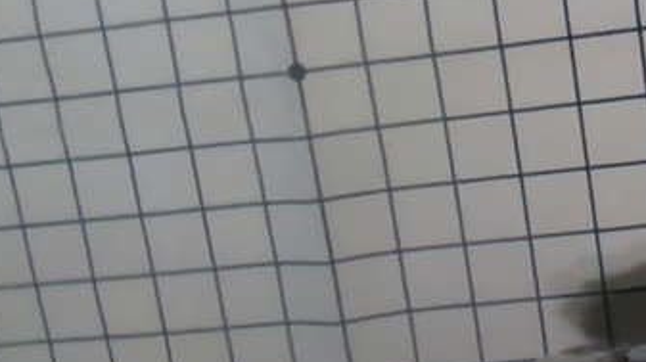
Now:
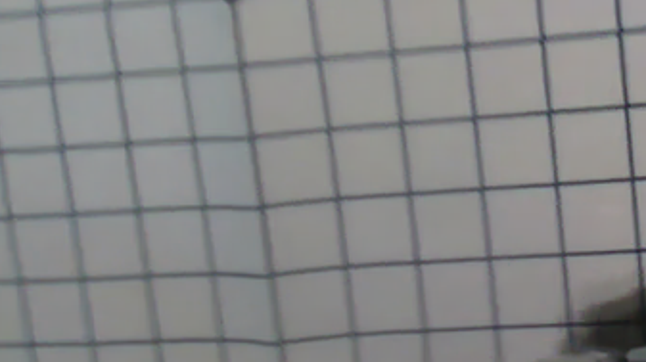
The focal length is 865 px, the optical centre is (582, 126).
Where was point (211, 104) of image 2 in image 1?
[278, 168]
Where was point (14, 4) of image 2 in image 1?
[90, 84]
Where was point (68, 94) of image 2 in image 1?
[143, 164]
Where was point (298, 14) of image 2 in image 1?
[355, 85]
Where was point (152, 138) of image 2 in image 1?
[224, 201]
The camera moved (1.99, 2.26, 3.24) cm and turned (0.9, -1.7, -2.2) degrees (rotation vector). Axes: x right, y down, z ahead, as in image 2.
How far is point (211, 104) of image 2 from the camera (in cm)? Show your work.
In image 1: (278, 168)
Lens distortion: small
With the camera's turn undone = (278, 168) rotated by (-0.9, 1.7, 2.2) degrees = (305, 170)
Shift in x = 305 − 211 = 94 px
Pixels from centre = 305 − 582 = -277 px
Depth = (focal length × move right − pixels from centre × move ahead) ÷ shift = (865 × 1.99 − (-277) × 3.24) ÷ 94 = (1721.35 − (-897.48)) ÷ 94 = 2618.83 ÷ 94 = 27.9 cm
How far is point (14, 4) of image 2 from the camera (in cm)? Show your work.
In image 1: (90, 84)
Lens distortion: small
With the camera's turn undone = (90, 84) rotated by (-0.9, 1.7, 2.2) degrees = (125, 80)
Shift in x = 125 − 14 = 111 px
Pixels from centre = 125 − 582 = -457 px
Depth = (focal length × move right − pixels from centre × move ahead) ÷ shift = (865 × 1.99 − (-457) × 3.24) ÷ 111 = (1721.35 − (-1480.68)) ÷ 111 = 3202.03 ÷ 111 = 28.8 cm
